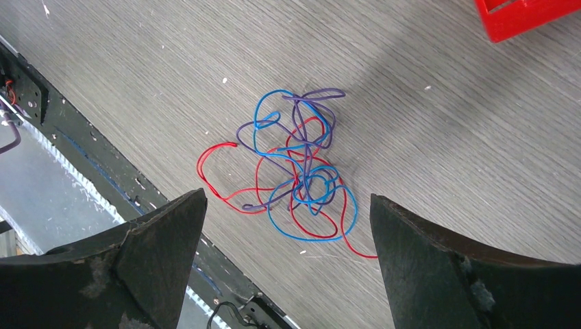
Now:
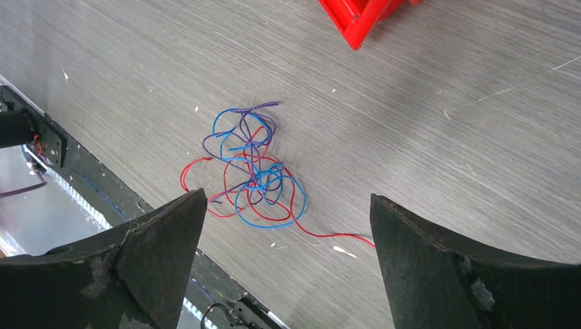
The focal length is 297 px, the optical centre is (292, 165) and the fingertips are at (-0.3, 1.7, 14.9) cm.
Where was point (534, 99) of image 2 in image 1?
out of view
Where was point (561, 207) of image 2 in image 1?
out of view
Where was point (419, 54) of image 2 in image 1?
[576, 57]
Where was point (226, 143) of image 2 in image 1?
[261, 130]
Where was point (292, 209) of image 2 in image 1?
[342, 223]
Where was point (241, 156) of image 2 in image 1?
[282, 151]
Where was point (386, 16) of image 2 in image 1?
out of view
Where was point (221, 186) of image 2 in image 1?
[247, 179]
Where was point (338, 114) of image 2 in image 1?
[425, 119]
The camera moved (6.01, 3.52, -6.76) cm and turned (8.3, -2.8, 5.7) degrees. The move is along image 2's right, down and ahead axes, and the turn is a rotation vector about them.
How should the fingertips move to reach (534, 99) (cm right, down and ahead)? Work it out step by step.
In image 1: out of view, so can't triangulate
Estimated depth: about 20.5 cm
Right of the camera: about 17.0 cm
Down from the camera: about -4.6 cm
Offset = (right, down, depth) - fingertips = (17.0, -4.6, 20.5) - (-0.3, 1.7, 14.9) = (17.3, -6.3, 5.6) cm
Is that point where the fingertips would close? no
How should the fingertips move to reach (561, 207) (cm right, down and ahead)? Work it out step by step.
In image 1: out of view, so can't triangulate
Estimated depth: about 21.5 cm
Right of the camera: about 19.7 cm
Down from the camera: about 3.1 cm
Offset = (right, down, depth) - fingertips = (19.7, 3.1, 21.5) - (-0.3, 1.7, 14.9) = (20.0, 1.4, 6.6) cm
Is that point where the fingertips would close? no
